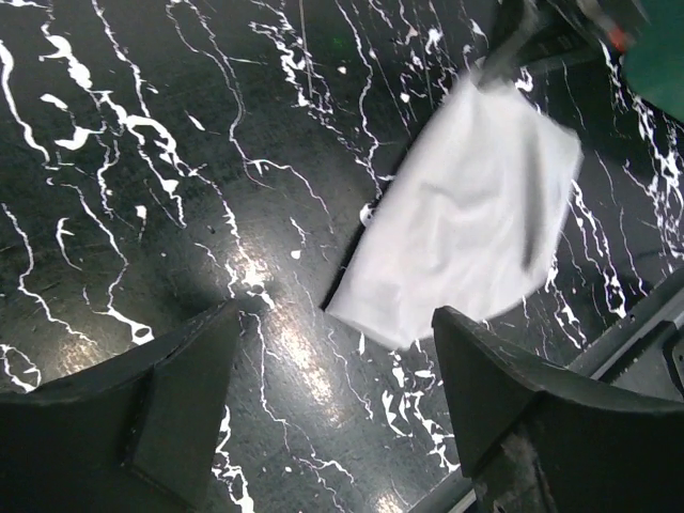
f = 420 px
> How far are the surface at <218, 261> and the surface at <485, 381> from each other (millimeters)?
Estimated: 183 mm.
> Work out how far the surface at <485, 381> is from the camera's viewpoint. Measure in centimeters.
Its depth is about 9.5 cm.
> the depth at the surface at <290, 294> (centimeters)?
About 25.8 cm.
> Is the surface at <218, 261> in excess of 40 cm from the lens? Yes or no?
No.
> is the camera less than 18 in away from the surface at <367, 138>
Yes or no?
Yes.
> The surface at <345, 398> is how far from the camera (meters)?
Roughly 0.272 m from the viewpoint.
